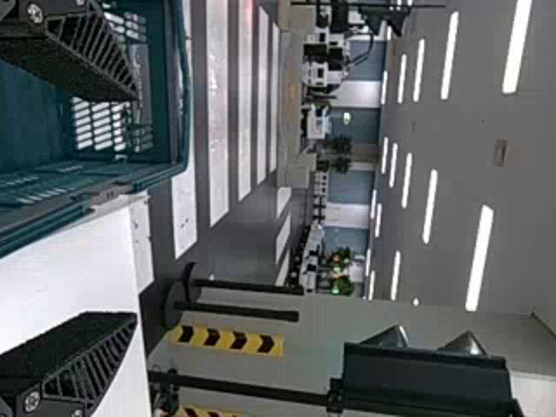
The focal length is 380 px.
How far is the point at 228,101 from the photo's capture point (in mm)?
3576

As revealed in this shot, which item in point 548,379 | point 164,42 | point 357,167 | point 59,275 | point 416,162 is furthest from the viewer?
point 357,167

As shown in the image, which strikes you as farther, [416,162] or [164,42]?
[416,162]

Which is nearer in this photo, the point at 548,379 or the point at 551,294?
the point at 548,379

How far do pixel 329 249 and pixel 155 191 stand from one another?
943.6cm

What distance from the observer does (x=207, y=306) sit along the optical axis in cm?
252.9

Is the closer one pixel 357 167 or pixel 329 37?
pixel 329 37

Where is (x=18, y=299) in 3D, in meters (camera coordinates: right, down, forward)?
(-0.287, 0.101, 0.413)

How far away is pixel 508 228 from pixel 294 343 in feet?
7.74

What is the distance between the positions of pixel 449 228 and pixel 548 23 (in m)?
2.85

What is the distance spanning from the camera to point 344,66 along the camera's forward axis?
936.8cm

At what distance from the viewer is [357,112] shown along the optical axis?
10.66 m

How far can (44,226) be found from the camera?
0.789ft

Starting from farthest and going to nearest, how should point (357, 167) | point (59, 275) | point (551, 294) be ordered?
point (357, 167), point (551, 294), point (59, 275)

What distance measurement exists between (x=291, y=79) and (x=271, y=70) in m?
1.40

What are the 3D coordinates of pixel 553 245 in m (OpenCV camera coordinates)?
(2.036, 0.277, 2.763)

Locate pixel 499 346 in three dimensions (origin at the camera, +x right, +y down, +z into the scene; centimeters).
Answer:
(149.8, 93.6, 253.2)

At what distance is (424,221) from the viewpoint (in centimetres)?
662.7

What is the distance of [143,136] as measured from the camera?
454mm

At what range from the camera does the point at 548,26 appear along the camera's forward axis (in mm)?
3001

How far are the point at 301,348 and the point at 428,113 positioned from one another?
18.906ft

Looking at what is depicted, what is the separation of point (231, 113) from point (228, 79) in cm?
34.6

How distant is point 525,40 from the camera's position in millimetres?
3371
